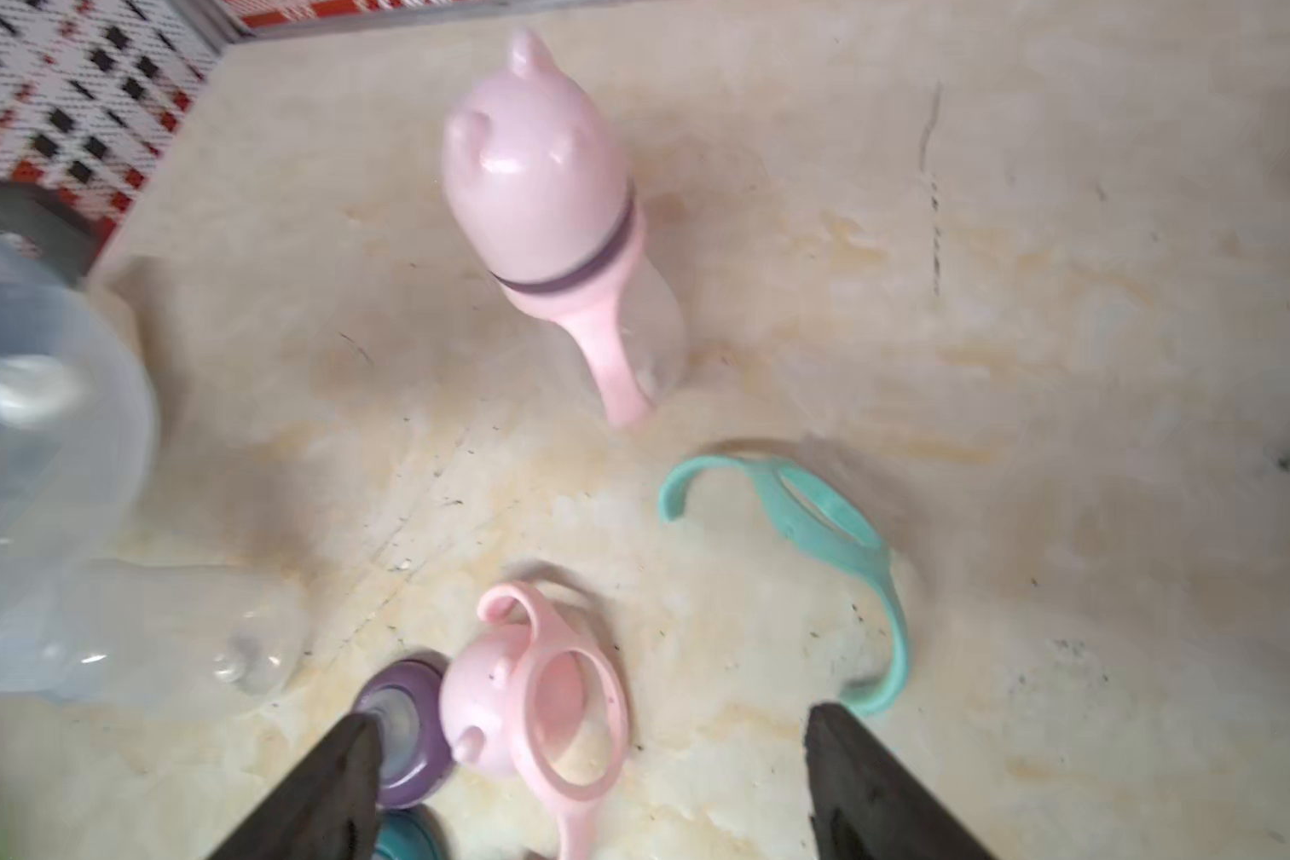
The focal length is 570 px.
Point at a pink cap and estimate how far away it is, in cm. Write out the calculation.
Pixel: (538, 182)
Endpoints: (453, 213), (600, 114)
Apparent size = √((600 − 453)² + (213 − 114)²) = 177 px
Actual size ≈ 6.2 cm
Distance = focal length × actual size ÷ apparent size = 570 × 6.2 ÷ 177 = 20.0 cm
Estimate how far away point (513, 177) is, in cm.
19.5
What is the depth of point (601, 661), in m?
0.287
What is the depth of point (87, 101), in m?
0.615
